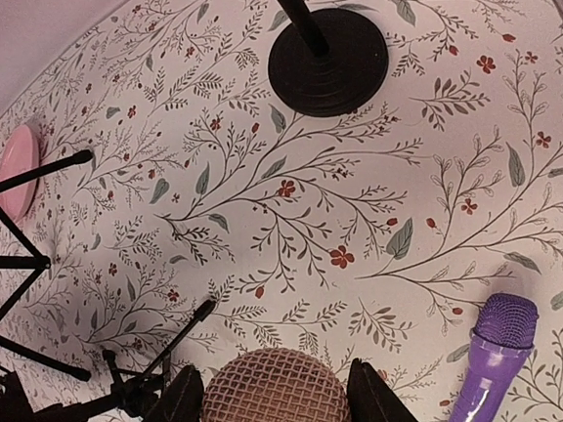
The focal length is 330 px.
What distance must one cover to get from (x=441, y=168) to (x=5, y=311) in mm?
524

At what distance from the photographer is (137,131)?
37.6 cm

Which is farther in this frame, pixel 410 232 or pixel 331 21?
pixel 331 21

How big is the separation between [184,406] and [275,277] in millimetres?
217

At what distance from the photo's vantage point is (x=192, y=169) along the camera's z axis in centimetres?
33.3

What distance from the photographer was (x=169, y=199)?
34.1 centimetres

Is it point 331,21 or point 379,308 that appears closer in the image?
point 379,308

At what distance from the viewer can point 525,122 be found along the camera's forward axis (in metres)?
0.211

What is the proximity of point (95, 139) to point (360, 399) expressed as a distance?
46.5cm

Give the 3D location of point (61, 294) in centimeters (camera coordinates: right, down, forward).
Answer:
(-33.3, 12.7, 41.7)

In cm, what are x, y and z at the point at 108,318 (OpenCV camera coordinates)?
(-21.9, 13.7, 36.7)

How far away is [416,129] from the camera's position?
0.248 meters

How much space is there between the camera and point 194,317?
30.6 centimetres

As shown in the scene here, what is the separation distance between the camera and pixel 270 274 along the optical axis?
28.6cm

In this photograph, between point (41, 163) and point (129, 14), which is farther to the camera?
point (41, 163)

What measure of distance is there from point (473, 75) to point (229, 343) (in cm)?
32.3

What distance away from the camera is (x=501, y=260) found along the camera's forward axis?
21.2 cm

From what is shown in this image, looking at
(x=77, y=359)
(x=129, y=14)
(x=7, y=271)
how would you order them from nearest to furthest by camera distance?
(x=77, y=359) → (x=129, y=14) → (x=7, y=271)

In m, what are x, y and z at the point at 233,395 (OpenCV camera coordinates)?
(-0.012, 0.047, 0.076)

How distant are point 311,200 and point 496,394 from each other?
0.210m

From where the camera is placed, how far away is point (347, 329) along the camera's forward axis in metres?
0.254

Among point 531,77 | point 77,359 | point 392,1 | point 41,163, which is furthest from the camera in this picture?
point 41,163

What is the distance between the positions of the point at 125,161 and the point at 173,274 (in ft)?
0.517
